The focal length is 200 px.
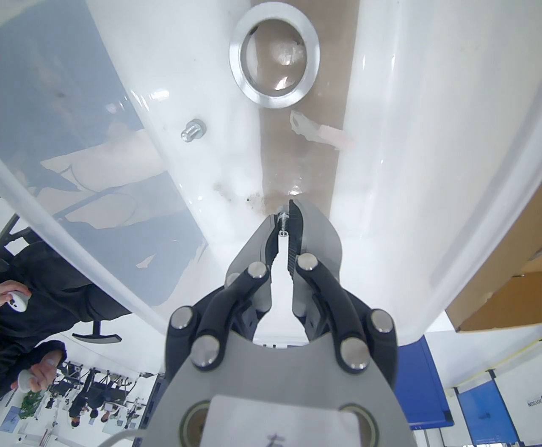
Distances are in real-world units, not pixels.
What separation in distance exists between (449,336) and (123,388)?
6141mm

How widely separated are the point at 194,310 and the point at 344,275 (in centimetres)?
22.5

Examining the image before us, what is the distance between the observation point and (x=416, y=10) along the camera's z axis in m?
0.101

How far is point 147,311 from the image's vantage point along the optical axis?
0.141m

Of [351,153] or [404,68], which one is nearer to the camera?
[404,68]

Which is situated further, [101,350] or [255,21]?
[101,350]

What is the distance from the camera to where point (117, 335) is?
0.871 metres

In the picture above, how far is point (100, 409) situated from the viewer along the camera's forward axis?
379.3 cm

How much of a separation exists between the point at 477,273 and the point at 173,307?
28.2cm

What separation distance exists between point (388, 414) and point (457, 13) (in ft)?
0.594

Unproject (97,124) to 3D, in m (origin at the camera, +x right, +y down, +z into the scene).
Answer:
(-0.109, -0.053, 0.115)

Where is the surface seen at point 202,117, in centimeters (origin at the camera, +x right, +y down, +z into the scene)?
(-5.3, -6.8, 14.2)

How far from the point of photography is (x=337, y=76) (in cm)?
12.4

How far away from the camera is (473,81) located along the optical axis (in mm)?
120

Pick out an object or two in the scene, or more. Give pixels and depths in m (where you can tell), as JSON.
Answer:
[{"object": "clear plastic tray", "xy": [393, 139]}, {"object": "wide metal ring", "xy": [274, 70]}, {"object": "small threaded screw", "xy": [283, 222], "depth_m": 0.125}, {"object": "short bolt", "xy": [193, 130], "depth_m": 0.138}]

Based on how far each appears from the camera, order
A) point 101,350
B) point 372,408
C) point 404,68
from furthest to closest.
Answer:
point 101,350, point 404,68, point 372,408

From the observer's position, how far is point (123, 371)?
3999mm

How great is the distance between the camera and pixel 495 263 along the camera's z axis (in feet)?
0.555
